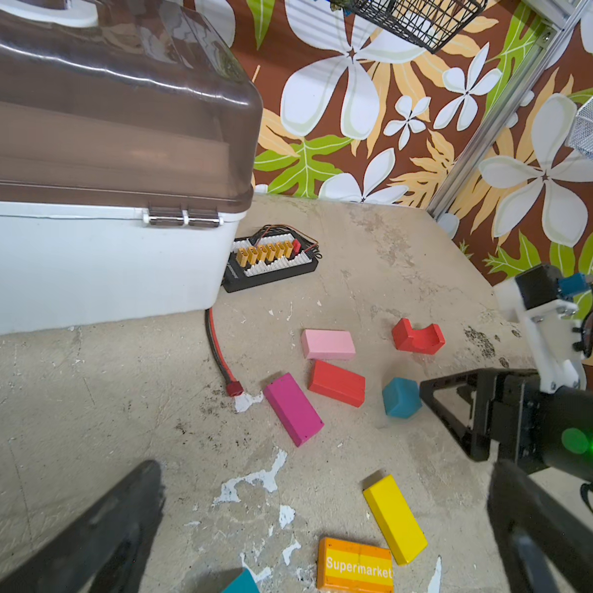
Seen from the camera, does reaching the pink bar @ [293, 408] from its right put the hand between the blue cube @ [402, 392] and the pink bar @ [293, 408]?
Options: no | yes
yes

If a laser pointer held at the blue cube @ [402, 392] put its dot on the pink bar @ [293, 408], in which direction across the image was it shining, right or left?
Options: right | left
left

